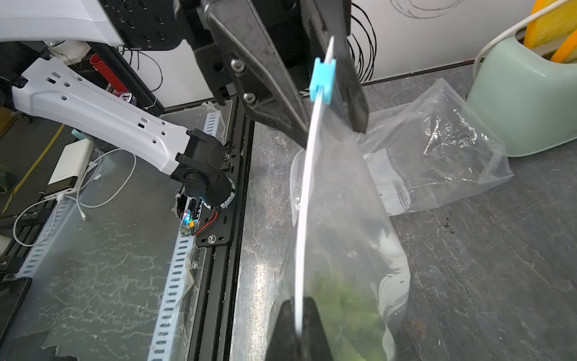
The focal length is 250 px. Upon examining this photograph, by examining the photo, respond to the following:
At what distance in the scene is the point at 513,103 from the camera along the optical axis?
340 mm

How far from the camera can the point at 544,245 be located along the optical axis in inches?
13.50

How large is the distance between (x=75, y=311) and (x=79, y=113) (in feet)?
1.180

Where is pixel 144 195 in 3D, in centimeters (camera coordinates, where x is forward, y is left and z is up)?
(58.7, 32.9, -3.0)

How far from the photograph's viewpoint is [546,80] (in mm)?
297

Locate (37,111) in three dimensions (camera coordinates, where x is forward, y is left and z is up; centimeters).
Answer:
(31.9, 31.3, 8.1)

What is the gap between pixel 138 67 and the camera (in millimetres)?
651

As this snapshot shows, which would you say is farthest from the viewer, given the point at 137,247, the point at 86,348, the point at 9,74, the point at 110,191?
the point at 110,191

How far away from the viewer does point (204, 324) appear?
16.20 inches

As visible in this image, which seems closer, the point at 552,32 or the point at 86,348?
the point at 552,32

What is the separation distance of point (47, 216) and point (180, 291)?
446mm

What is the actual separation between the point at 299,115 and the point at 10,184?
298.0 cm

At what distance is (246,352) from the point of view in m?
0.377

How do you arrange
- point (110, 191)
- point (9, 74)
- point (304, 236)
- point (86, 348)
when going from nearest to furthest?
point (304, 236) → point (9, 74) → point (86, 348) → point (110, 191)

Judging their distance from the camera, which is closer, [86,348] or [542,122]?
[542,122]

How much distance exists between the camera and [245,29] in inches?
4.49

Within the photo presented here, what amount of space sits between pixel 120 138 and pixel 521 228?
1.965 ft

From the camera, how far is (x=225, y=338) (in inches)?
15.56

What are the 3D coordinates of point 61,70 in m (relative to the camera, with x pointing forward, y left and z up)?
(0.324, 0.291, 0.132)

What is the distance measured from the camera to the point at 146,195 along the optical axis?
1.920 feet

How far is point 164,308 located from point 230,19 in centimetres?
46.1

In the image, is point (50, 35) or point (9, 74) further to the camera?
point (9, 74)

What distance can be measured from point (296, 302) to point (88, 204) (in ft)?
2.362
